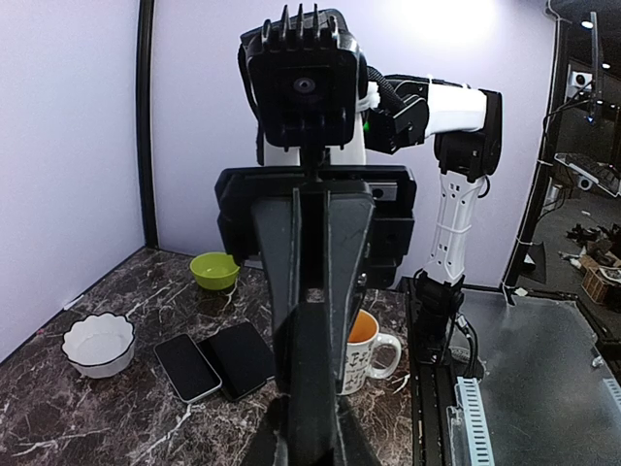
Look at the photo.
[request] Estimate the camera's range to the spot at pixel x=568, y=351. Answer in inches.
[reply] Depth: 21.5 in.
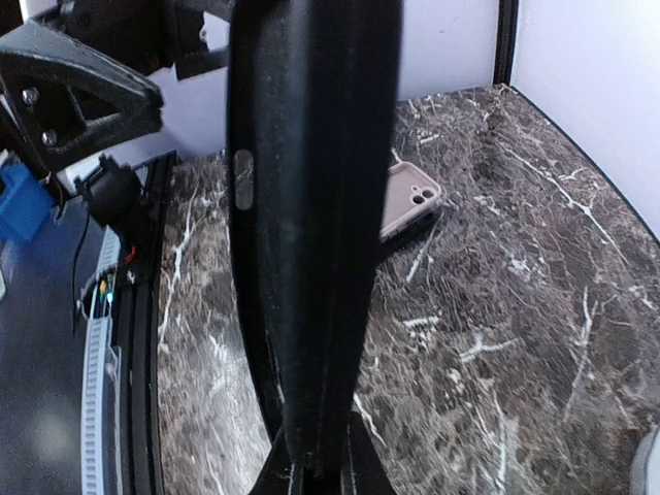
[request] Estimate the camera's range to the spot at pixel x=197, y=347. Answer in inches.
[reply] Depth: 15.6 in.
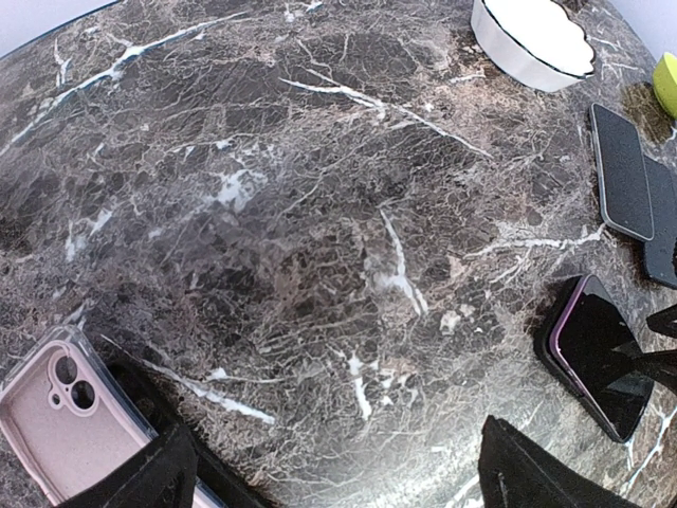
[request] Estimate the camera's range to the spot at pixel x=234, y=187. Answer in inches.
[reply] Depth: 8.7 in.
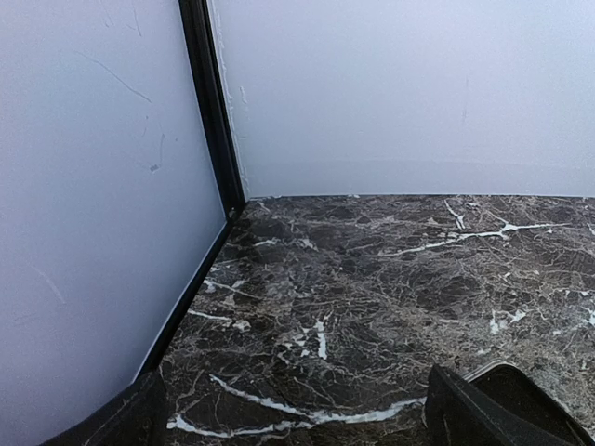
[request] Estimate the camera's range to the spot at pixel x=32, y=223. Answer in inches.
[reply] Depth: 6.9 in.
